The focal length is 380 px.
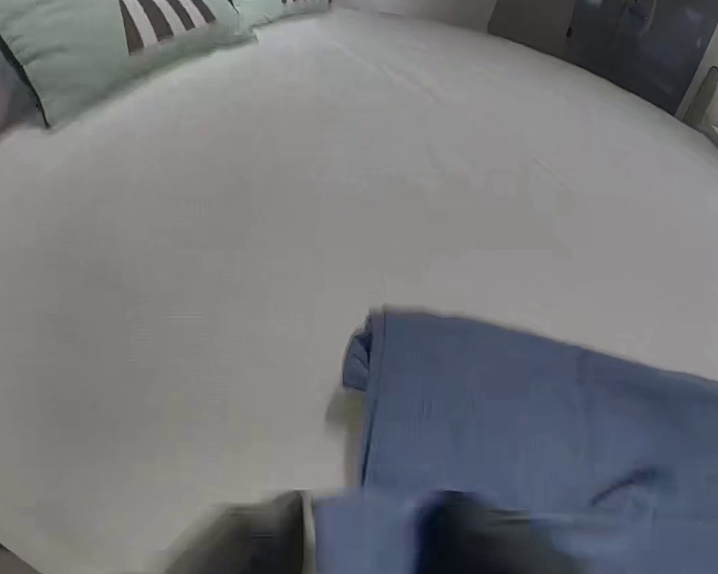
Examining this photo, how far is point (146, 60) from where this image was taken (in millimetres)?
394

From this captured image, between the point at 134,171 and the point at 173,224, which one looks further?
the point at 134,171

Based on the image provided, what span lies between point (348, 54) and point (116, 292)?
1.790ft

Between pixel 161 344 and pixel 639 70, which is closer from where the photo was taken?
pixel 161 344

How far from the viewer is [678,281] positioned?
0.257 m

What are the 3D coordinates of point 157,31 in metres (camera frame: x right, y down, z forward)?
(-0.268, -0.347, 0.394)

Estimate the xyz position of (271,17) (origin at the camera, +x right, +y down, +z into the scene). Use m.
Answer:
(-0.202, -0.620, 0.725)

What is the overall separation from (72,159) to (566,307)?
42.7 centimetres

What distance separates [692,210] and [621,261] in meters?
0.291

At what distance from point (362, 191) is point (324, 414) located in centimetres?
16.7

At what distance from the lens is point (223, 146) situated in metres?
0.300

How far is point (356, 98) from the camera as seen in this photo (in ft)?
1.325

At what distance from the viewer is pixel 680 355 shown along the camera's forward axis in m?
0.198

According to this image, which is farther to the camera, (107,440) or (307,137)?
(307,137)

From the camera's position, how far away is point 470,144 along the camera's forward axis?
35.4 cm

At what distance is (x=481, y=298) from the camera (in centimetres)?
20.9

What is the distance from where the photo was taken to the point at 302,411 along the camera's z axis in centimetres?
15.5

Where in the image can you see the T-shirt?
(592,434)
